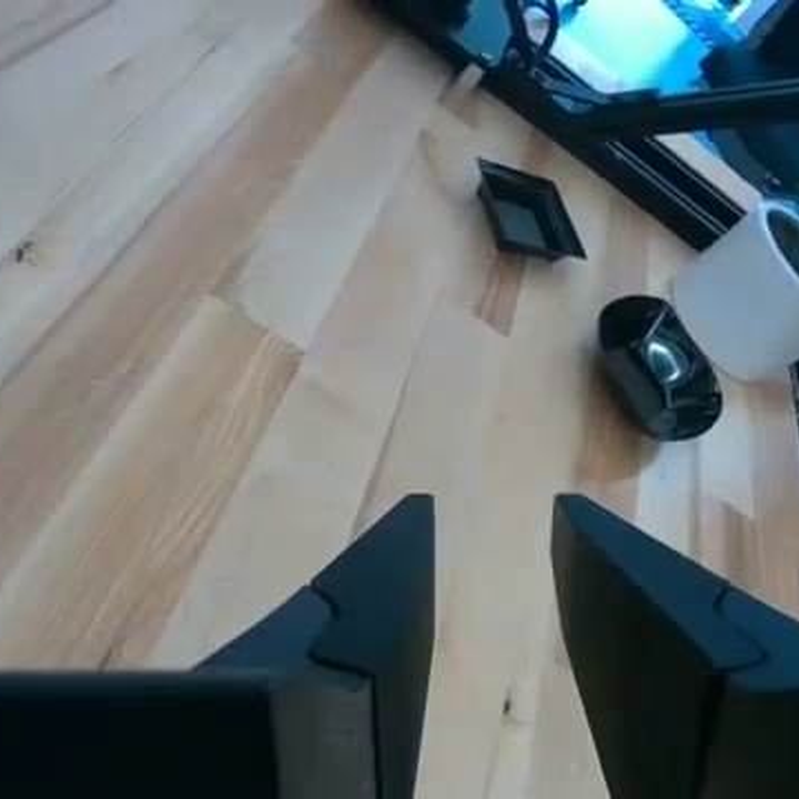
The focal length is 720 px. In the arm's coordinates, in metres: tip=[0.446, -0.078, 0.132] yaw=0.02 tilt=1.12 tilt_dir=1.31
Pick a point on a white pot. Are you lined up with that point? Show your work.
White pot: at (755, 318)
Going straight down, the gripper lands at: (228, 750)
Offset right in the picture ≈ 0.268 m
Offset up in the picture ≈ 0.273 m
Picture right, in the arm's axes = (cos(yaw), sin(yaw)) = (cos(0.02), sin(0.02)) = (1.000, 0.020)
Picture up, in the arm's axes = (-sin(yaw), cos(yaw)) = (-0.020, 1.000)
Move = offset right * picture right + offset up * picture up = 0.268 * (1.000, 0.020) + 0.273 * (-0.020, 1.000) = (0.263, 0.278) m
Goal = tip + move = (0.446, -0.078) + (0.263, 0.278) = (0.709, 0.200) m
Length of the move = sqrt(0.263^2 + 0.278^2) = 0.383 m
Lined up (within 0.02 m)? 0.383 >= 0.02, so no
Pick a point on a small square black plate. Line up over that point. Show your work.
Small square black plate: at (533, 231)
Going straight down, the gripper lands at: (228, 750)
Offset right in the picture ≈ 0.122 m
Offset up in the picture ≈ 0.298 m
Picture right, in the arm's axes = (cos(yaw), sin(yaw)) = (cos(0.02), sin(0.02)) = (1.000, 0.020)
Picture up, in the arm's axes = (-sin(yaw), cos(yaw)) = (-0.020, 1.000)
Move = offset right * picture right + offset up * picture up = 0.122 * (1.000, 0.020) + 0.298 * (-0.020, 1.000) = (0.116, 0.300) m
Goal = tip + move = (0.446, -0.078) + (0.116, 0.300) = (0.562, 0.222) m
Length of the move = sqrt(0.116^2 + 0.300^2) = 0.322 m
Lined up already (within 0.02 m)? 0.322 >= 0.02, so no
